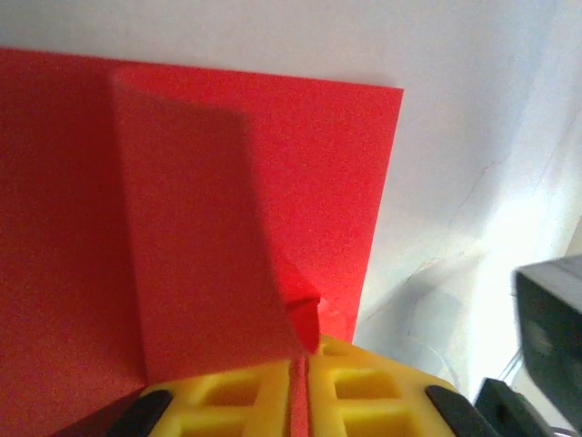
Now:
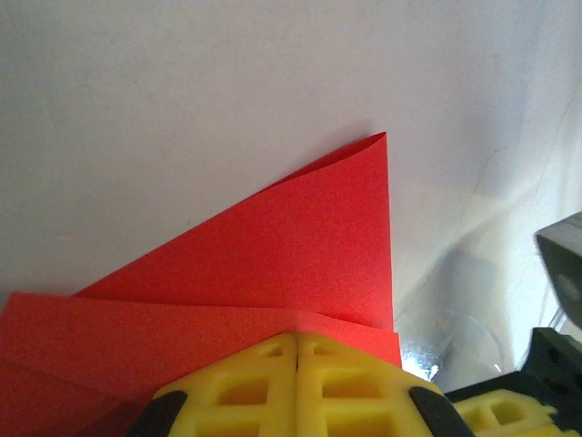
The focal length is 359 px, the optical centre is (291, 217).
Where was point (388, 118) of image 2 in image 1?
[398, 81]
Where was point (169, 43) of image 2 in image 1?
out of view
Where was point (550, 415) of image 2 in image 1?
out of view
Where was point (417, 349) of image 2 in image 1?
hidden
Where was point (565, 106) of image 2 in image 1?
[556, 142]
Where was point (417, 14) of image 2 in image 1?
out of view
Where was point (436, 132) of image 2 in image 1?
[441, 118]
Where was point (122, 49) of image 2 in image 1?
out of view
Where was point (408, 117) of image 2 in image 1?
[418, 89]
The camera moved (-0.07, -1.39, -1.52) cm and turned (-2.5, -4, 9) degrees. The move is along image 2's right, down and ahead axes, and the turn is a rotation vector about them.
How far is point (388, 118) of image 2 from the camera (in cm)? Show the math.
In image 1: (398, 81)
Lens distortion: small
Corrected for the turn = (398, 81) rotated by (2.5, 4, -9) degrees = (403, 42)
Parallax in y = 42 - 118 = -76 px
Pixels from centre = 42 - 217 = -175 px
Depth = (focal length * move down - pixels from centre * move ahead) / parallax = (359 * (-1.39) - (-175) * (-1.52)) / (-76) = (-499.01 - 266) / (-76) = -765.01 / (-76) = 10.1 cm
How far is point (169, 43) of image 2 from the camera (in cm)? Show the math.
In image 1: out of view, so can't triangulate
Estimated depth ≈ 5.5 cm
